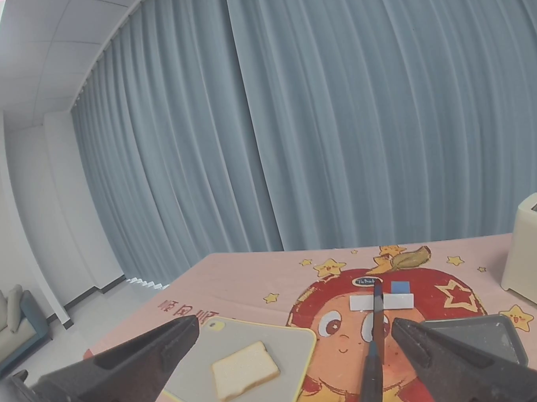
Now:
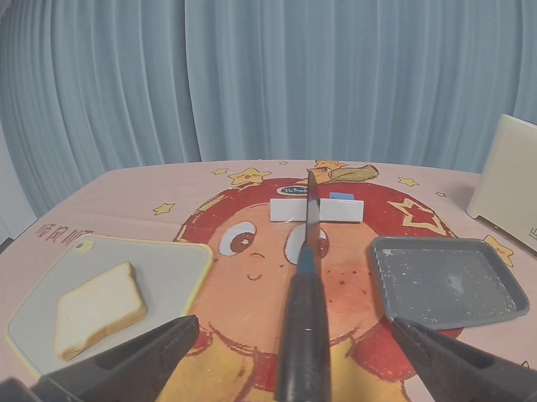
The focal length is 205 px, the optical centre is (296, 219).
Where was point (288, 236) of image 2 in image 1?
[363, 322]
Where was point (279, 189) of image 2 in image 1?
[354, 281]
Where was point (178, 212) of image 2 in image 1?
[283, 301]
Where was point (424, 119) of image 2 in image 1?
[474, 173]
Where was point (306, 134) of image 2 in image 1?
[368, 206]
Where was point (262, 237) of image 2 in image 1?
[346, 322]
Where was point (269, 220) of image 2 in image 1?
[349, 310]
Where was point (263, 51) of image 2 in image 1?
[321, 140]
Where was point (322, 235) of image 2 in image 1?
[385, 320]
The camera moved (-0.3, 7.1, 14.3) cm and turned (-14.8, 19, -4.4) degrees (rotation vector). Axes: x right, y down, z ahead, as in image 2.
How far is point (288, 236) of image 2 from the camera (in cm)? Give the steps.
Same point in image 1: (363, 322)
Lens distortion: too large to triangulate
Estimated depth ≈ 23.4 cm
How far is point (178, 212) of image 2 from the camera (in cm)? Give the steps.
Same point in image 1: (283, 301)
Lens distortion: too large to triangulate
Estimated depth ≈ 28.6 cm
